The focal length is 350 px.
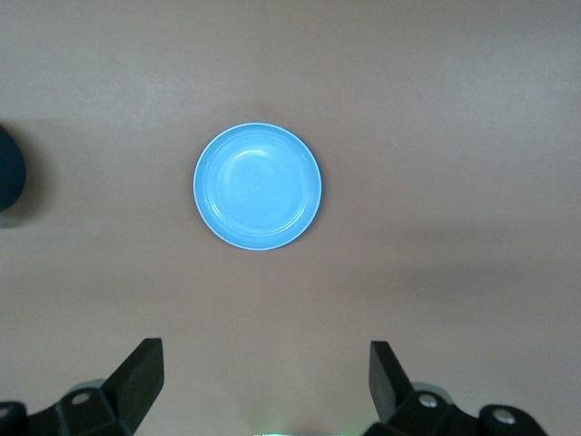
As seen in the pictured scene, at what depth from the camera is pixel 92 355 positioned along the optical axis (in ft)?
2.072

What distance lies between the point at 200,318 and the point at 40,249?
296 mm

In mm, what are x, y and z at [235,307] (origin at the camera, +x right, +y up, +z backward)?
(-99, -153, -610)

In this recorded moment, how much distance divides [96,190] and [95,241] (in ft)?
0.285

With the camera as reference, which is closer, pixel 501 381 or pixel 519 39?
pixel 519 39

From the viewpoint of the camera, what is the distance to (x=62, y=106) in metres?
0.551

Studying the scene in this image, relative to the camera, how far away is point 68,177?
0.571m

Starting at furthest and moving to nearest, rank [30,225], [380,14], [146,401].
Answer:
[30,225], [380,14], [146,401]

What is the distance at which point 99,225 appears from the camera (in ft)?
1.923

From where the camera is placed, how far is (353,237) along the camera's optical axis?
58.4cm

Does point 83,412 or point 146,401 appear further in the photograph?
point 146,401

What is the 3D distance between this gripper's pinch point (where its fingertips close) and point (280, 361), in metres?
0.505

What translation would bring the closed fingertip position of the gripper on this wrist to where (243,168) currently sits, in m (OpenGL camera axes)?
(-0.067, 0.140, -0.394)

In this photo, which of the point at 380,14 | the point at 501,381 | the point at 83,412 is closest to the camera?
the point at 83,412

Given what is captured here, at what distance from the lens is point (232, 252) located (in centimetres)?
59.1

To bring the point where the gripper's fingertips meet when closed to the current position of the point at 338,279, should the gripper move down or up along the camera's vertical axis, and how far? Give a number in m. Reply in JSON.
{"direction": "down", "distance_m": 0.042}

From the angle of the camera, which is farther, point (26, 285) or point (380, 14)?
point (26, 285)

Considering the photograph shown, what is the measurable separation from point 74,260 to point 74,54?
1.092 ft

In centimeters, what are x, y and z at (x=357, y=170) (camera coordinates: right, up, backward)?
(10.3, 7.9, -56.3)

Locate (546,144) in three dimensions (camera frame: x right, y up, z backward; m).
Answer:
(0.402, 0.118, -0.552)

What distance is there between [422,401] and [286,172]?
0.475 m

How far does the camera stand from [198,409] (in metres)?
0.650

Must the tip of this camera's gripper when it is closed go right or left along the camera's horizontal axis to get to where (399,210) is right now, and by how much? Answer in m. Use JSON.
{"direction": "right", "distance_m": 0.186}

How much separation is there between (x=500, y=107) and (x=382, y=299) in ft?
1.180

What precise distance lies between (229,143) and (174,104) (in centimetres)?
10.6

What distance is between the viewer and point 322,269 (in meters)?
0.595

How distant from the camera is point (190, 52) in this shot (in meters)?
0.533
